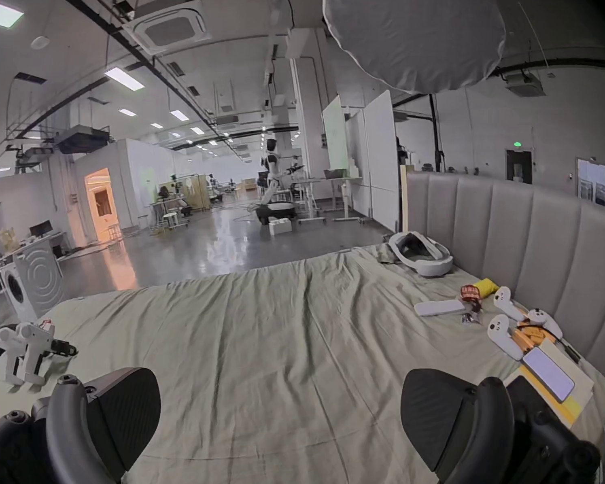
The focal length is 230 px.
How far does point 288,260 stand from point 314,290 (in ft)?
5.478

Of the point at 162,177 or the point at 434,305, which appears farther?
the point at 162,177

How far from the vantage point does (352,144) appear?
3769 millimetres

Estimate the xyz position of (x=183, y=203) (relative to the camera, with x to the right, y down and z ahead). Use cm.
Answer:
(-336.3, -117.8, 599.2)

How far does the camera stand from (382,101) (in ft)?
7.851

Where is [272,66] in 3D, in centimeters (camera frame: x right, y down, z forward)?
(-69.5, -497.8, 532.2)

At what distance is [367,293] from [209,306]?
1.679ft

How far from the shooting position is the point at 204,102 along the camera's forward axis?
608.1cm

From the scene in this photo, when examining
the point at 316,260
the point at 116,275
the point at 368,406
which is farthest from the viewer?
the point at 116,275

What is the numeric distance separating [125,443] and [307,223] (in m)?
4.023

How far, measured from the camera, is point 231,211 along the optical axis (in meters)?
5.868

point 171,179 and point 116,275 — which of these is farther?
point 171,179

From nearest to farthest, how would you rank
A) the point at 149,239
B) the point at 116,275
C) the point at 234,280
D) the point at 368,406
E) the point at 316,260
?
the point at 368,406
the point at 234,280
the point at 316,260
the point at 116,275
the point at 149,239

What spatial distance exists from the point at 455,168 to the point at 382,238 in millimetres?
5708

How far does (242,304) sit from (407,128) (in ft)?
29.096

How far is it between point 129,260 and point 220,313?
12.401 ft

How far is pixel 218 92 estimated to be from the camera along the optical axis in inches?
234.53

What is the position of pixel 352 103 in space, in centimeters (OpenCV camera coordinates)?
(149.1, -394.6, 580.4)

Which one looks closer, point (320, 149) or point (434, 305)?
point (434, 305)

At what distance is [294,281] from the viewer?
818 millimetres

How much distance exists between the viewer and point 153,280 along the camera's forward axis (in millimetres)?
2302

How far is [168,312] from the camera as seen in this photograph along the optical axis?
0.667 metres

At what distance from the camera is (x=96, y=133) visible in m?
4.218
